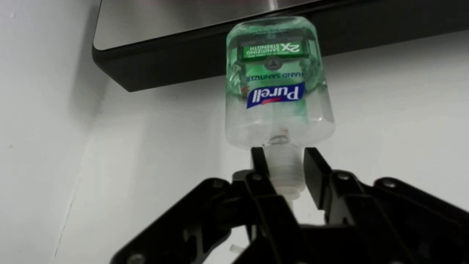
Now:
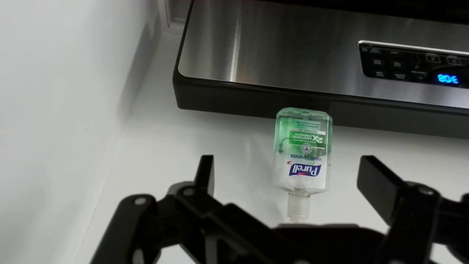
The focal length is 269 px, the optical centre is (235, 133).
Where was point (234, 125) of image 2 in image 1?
[213, 93]
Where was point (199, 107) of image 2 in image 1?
[147, 83]
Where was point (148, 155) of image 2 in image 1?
[118, 153]
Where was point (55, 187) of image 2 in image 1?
out of view
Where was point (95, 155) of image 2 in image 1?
[44, 169]
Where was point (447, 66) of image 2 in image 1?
out of view
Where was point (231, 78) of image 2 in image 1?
[158, 33]
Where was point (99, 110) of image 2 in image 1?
[32, 119]
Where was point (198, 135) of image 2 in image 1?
[170, 116]
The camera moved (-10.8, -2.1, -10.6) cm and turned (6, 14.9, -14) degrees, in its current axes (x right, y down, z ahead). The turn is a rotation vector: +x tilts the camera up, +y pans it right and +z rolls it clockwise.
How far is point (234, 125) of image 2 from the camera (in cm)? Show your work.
Same point in image 1: (213, 93)
Lens distortion: small
Corrected for the turn = (213, 93) rotated by (-6, -14.9, 14) degrees = (148, 107)
Parallax in x = 148 - 234 = -86 px
Pixels from centre = 148 - 235 = -87 px
Depth = (focal length * move right - pixels from centre * move ahead) / parallax = (269 * (-10.8) - (-87) * (-10.6)) / (-86) = (-2905.2 - 922.2) / (-86) = -3827.4 / (-86) = 44.5 cm
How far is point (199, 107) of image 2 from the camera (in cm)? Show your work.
Same point in image 1: (147, 83)
Lens distortion: small
Corrected for the turn = (147, 83) rotated by (-6, -14.9, 14) degrees = (77, 76)
Parallax in x = 77 - 199 = -122 px
Pixels from centre = 77 - 235 = -158 px
Depth = (focal length * move right - pixels from centre * move ahead) / parallax = (269 * (-10.8) - (-158) * (-10.6)) / (-122) = (-2905.2 - 1674.8) / (-122) = -4580 / (-122) = 37.5 cm
